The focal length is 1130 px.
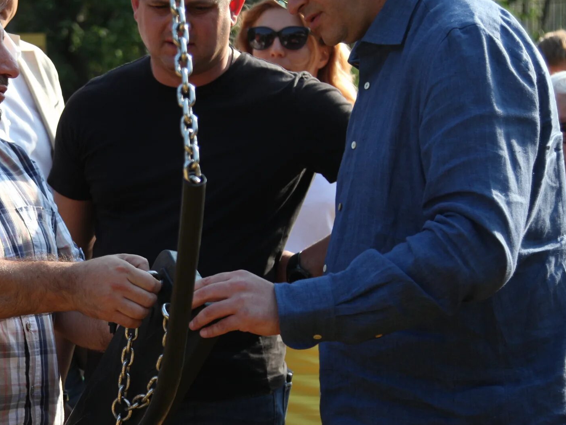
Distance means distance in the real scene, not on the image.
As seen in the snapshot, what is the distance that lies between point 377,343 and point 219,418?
805mm

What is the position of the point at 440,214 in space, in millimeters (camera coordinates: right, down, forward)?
(273, 3, 2014)

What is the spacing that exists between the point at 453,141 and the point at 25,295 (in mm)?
808

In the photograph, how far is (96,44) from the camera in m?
14.2

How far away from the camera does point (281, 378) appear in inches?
120

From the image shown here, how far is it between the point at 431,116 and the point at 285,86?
3.54 feet

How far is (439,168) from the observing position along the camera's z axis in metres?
2.04

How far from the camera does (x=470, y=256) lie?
6.46 ft

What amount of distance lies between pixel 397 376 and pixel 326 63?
204 cm

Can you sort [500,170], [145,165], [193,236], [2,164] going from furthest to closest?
[145,165] → [2,164] → [500,170] → [193,236]

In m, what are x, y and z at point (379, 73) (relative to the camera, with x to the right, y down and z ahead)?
(0.19, -0.28, 2.33)

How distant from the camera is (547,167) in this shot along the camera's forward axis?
88.2 inches

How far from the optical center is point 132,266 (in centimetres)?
194

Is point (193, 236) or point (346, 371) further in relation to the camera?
point (346, 371)

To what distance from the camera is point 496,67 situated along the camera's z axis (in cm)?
212

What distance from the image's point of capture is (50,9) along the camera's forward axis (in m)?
14.3

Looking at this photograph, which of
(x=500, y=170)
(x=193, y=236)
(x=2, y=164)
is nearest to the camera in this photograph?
(x=193, y=236)

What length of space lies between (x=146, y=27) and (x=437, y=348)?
1.31 metres

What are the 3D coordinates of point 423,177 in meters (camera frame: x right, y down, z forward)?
(0.26, -0.07, 2.18)

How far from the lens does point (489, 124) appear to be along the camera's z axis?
2.05m

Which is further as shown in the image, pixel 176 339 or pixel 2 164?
pixel 2 164

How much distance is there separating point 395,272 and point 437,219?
0.40 ft

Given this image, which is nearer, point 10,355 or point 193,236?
point 193,236
